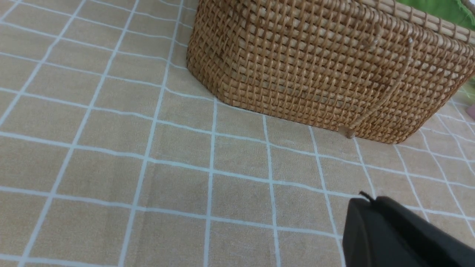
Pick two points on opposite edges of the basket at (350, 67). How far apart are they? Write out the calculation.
Actual size ≈ 23.9 cm
Edge pixels: (193, 26), (457, 89)
Size in pixels = √((457 - 193)² + (89 - 26)²) = 271 px
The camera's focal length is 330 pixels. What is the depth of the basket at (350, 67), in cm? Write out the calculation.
Depth = focal length · actual size / size in pixels = 330 · 23.9 / 271 = 29.1 cm
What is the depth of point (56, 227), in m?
0.191
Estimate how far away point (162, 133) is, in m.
0.269
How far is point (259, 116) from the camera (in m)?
0.321
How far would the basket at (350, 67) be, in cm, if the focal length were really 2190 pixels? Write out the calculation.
Depth = focal length · actual size / size in pixels = 2190 · 23.9 / 271 = 193.1 cm
